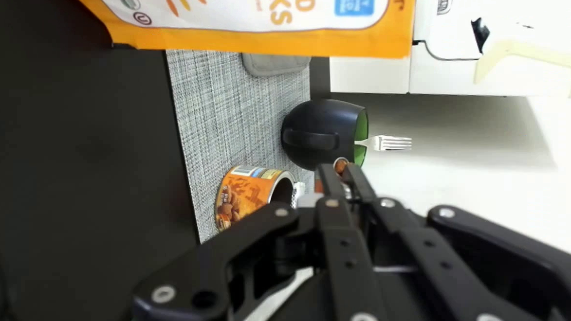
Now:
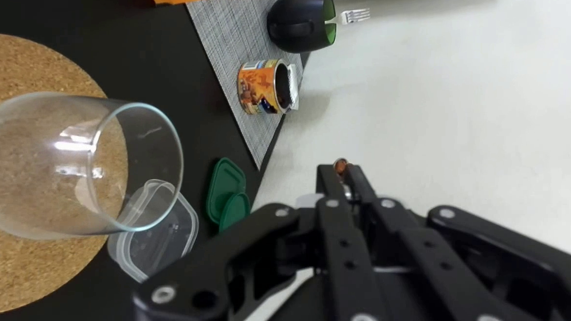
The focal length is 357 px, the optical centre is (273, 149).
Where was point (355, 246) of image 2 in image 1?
on the gripper
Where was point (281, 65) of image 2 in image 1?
[284, 180]
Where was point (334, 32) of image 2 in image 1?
[363, 155]
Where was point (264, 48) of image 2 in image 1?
[271, 154]
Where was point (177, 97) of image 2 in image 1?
[100, 188]
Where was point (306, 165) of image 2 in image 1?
out of view
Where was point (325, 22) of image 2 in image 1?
[355, 142]
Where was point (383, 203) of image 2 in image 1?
on the gripper
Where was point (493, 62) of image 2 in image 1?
[565, 244]
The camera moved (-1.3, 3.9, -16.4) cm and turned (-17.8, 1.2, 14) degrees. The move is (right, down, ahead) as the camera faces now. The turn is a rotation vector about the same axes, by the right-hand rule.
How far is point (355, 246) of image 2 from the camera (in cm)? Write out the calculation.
Same point in image 1: it moves with the camera, so can't triangulate
Depth ~ 9.6 cm
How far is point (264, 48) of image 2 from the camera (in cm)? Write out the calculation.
Same point in image 1: (271, 154)
Lens distortion: small
Corrected for the turn = (271, 154) rotated by (17.8, -1.2, -14) degrees = (251, 42)
Shift in x = 251 - 264 = -13 px
Pixels from centre = 251 - 273 = -22 px
Depth = (focal length * move right - pixels from centre * move ahead) / shift = (357 * (-1.3) - (-22) * (-16.4)) / (-13) = (-464.1 - 360.8) / (-13) = -824.9 / (-13) = 63.5 cm
